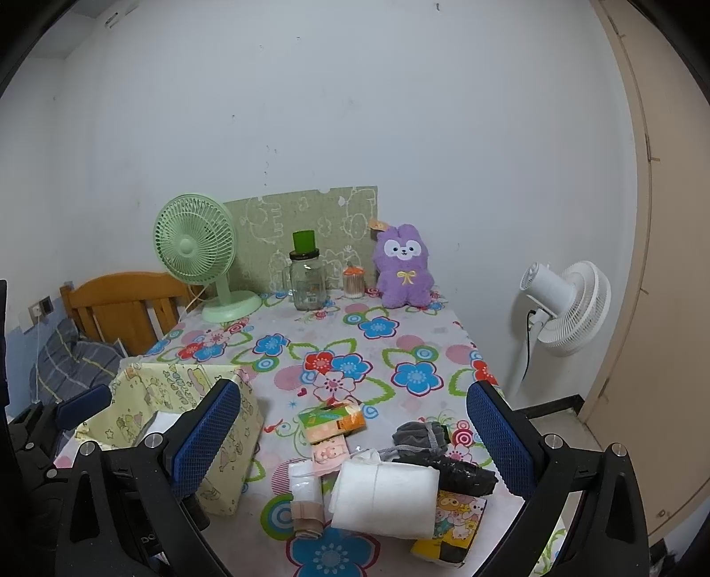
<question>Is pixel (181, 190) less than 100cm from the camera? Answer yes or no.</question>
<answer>Yes.</answer>
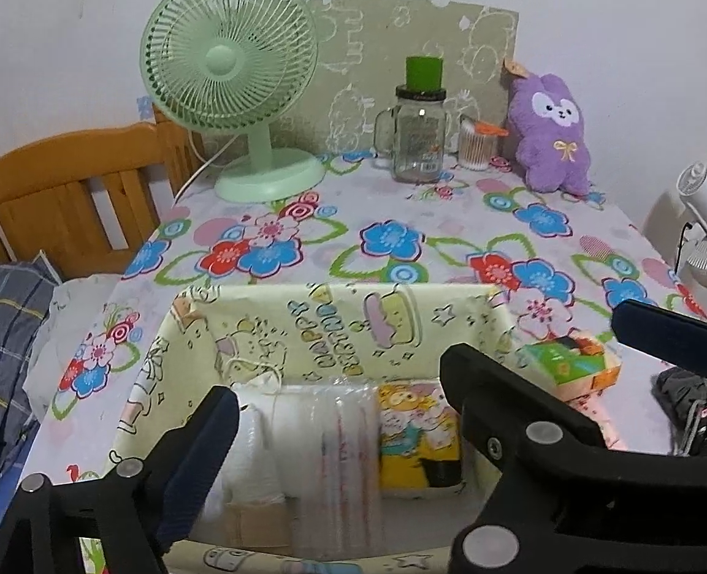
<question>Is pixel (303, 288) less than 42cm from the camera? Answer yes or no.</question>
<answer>Yes.</answer>
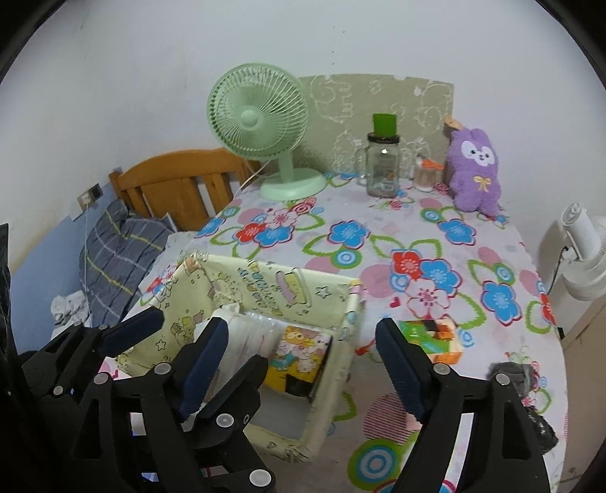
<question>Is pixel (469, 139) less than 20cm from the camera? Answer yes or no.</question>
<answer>No.</answer>
